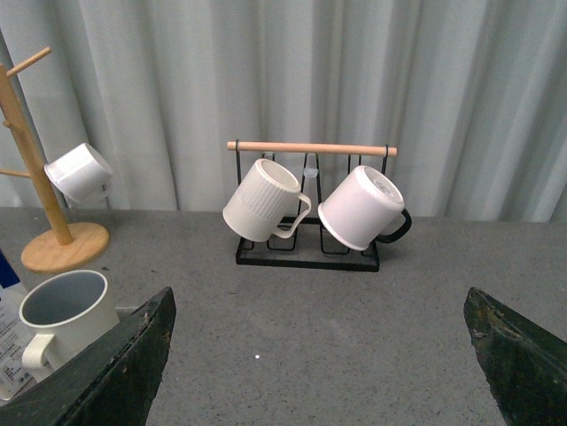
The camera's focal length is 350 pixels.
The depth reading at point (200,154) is 66.1 cm.
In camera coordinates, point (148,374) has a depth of 8.3 cm.
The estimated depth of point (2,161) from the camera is 65.4 cm.
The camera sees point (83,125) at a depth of 63.7 cm.
